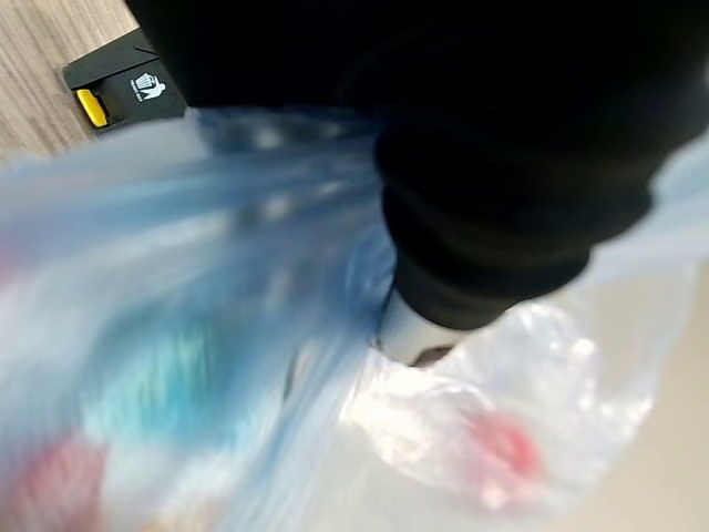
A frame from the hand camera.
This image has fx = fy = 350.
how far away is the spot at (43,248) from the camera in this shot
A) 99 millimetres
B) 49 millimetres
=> A
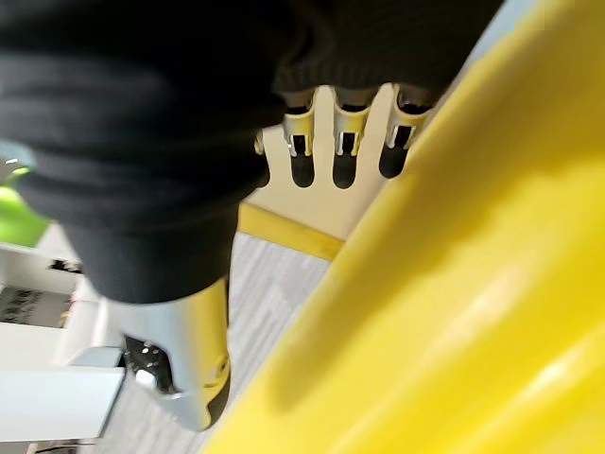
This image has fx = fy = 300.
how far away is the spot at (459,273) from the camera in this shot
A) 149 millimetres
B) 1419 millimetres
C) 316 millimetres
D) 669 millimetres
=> A
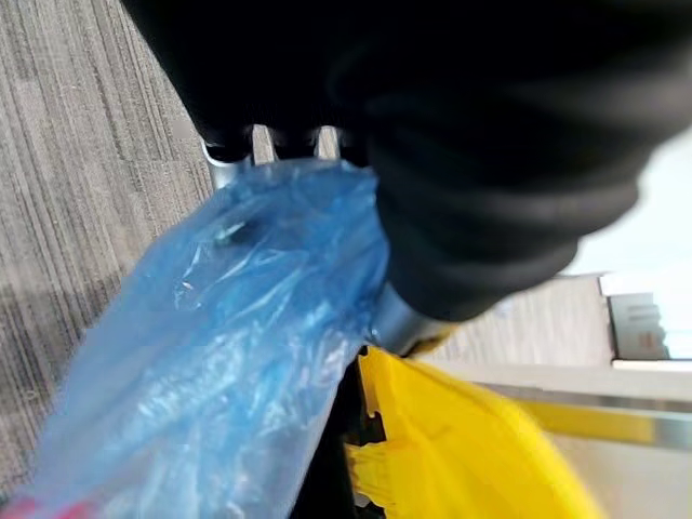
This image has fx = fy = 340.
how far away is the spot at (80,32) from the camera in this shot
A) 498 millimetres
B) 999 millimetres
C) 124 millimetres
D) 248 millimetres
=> A
